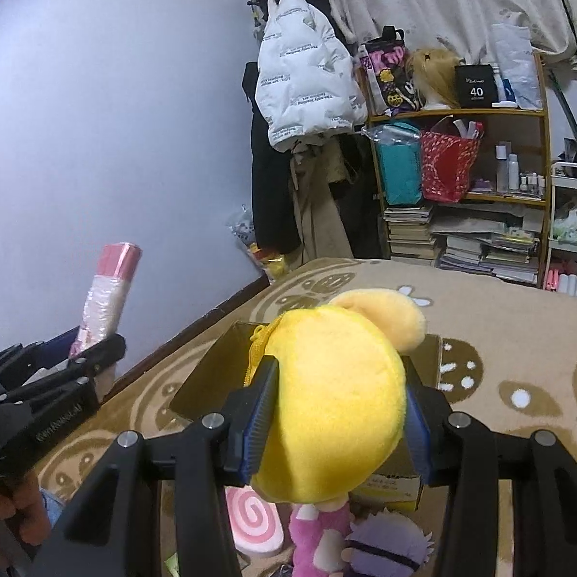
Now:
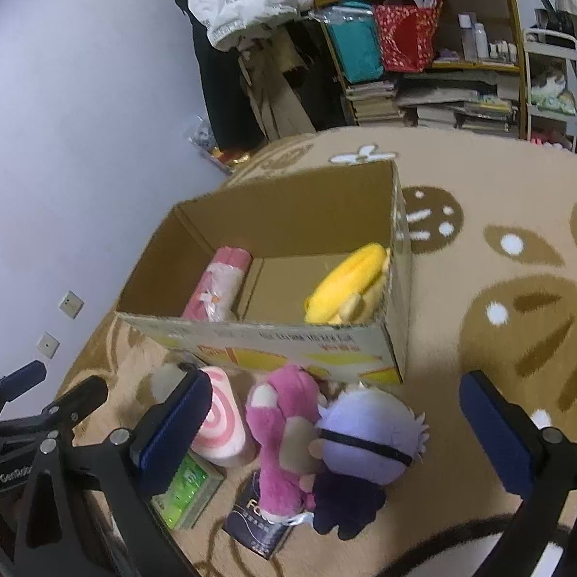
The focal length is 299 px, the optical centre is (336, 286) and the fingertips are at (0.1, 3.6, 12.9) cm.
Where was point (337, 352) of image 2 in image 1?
[377, 489]
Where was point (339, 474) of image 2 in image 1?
[360, 573]
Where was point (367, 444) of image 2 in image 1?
[387, 554]
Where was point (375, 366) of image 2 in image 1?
[402, 498]
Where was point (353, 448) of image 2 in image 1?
[375, 556]
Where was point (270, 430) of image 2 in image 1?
[310, 537]
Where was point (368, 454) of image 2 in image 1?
[386, 561]
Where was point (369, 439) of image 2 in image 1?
[389, 551]
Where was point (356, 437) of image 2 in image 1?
[379, 549]
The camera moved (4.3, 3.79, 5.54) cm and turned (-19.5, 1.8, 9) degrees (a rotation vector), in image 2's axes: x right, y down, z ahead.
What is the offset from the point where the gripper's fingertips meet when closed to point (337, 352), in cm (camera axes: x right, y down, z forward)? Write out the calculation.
Same point in image 1: (377, 489)
Lens distortion: too large to triangulate
Depth ≈ 17.9 cm
Right of the camera = (x - centre x) × depth / focal length = (337 - 336) × 17.9 / 299 = 0.1 cm
Down from the camera = (y - centre y) × depth / focal length = (352 - 286) × 17.9 / 299 = 4.0 cm
From the fingertips = (right, down, depth) - fingertips = (0.1, 4.0, 17.9) - (0.1, 3.6, 12.9) = (0.0, 0.4, 5.0) cm
Is that point where the fingertips would close? no
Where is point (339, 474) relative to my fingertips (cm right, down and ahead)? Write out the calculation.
Same point in image 1: (360, 573)
Lens distortion: too large to triangulate
Depth ≈ 16.1 cm
Right of the camera ≈ 0.2 cm
Down from the camera ≈ 11.8 cm
From the fingertips = (right, down, depth) - fingertips = (0.2, 11.8, 16.1) - (0.1, 3.6, 12.9) = (0.1, 8.2, 3.2) cm
Is that point where the fingertips would close? no
